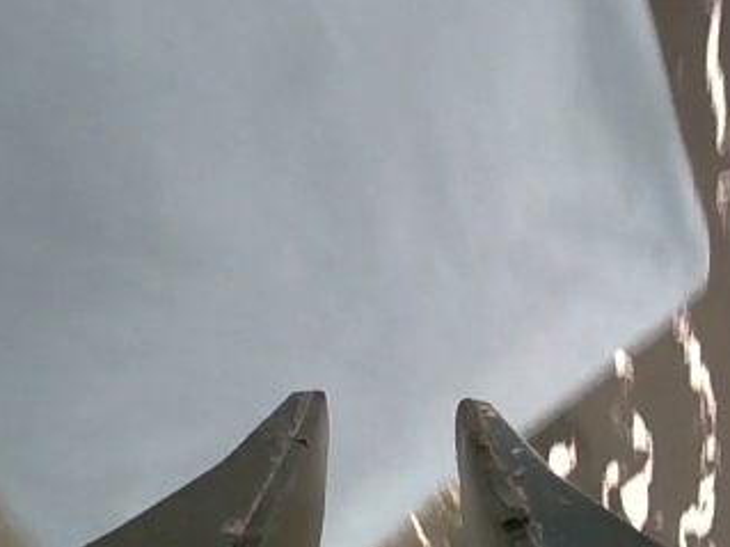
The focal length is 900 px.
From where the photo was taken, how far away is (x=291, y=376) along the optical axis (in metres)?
0.274

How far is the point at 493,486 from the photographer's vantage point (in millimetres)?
100

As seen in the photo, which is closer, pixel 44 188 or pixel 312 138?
pixel 44 188

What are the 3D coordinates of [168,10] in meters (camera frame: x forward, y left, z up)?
(0.244, 0.053, 0.071)

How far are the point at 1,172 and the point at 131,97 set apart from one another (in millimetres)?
39

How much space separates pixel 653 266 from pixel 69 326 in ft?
0.693

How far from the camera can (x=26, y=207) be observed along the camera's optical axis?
23.9 centimetres

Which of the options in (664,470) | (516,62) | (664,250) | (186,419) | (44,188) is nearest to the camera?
(44,188)

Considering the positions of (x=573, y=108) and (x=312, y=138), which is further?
(x=573, y=108)

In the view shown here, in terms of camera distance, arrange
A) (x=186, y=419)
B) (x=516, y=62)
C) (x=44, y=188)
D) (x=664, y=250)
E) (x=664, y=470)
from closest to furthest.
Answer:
(x=44, y=188) → (x=186, y=419) → (x=516, y=62) → (x=664, y=250) → (x=664, y=470)

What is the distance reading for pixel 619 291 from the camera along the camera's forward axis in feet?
1.085

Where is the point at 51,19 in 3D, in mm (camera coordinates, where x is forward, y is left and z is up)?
(235, 81, 66)

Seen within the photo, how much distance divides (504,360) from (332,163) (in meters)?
0.095

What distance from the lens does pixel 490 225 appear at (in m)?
0.302

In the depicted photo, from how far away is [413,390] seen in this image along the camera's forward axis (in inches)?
11.64

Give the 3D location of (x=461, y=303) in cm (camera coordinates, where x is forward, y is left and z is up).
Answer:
(30.1, -3.3, -1.0)

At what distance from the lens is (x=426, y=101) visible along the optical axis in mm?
281

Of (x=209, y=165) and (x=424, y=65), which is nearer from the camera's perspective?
(x=209, y=165)

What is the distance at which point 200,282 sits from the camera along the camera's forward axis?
26.0cm

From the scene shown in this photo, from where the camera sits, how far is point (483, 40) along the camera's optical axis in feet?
0.937

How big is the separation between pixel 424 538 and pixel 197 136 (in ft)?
0.531

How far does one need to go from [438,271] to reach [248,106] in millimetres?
83

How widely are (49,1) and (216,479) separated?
0.573 ft
